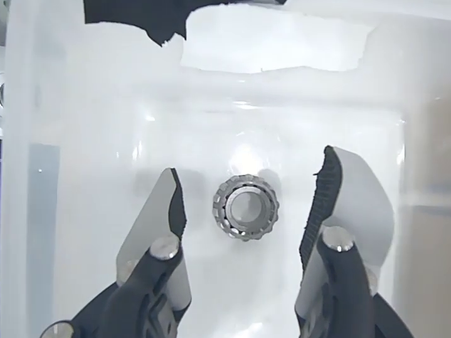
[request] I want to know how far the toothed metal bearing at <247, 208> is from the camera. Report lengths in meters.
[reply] about 0.174 m
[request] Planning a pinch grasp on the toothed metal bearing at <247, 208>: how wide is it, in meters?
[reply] about 0.037 m
